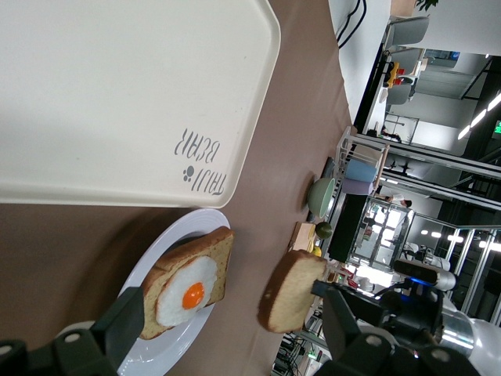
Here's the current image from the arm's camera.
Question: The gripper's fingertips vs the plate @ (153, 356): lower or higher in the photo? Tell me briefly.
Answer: In the photo, the gripper's fingertips appear higher than the plate @ (153, 356).

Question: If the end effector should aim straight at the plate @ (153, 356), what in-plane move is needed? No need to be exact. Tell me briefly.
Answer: 11 centimeters left and 15 centimeters down, then it's aligned.

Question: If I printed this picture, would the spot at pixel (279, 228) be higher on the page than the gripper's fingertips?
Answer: Yes.

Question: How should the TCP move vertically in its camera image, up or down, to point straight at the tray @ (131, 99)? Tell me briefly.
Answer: Go up.

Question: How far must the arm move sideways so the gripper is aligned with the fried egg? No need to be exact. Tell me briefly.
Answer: About 7 centimeters left, I think.

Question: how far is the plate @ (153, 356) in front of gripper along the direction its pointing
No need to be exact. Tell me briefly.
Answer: Approx. 18 centimeters.

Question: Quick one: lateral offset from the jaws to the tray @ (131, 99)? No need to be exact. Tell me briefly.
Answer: Just about 9 centimeters left.

